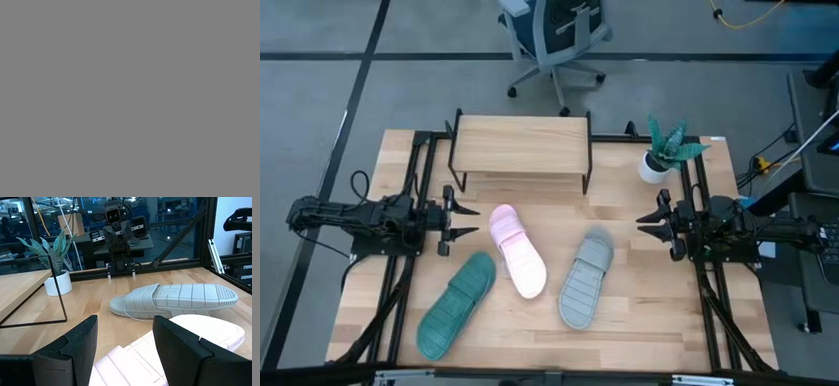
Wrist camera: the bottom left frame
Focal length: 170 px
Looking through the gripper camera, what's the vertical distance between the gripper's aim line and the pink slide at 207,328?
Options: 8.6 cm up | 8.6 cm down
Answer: 8.6 cm down
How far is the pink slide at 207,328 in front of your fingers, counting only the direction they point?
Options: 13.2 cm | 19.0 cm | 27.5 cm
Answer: 13.2 cm
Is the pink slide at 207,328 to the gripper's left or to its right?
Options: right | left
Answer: right
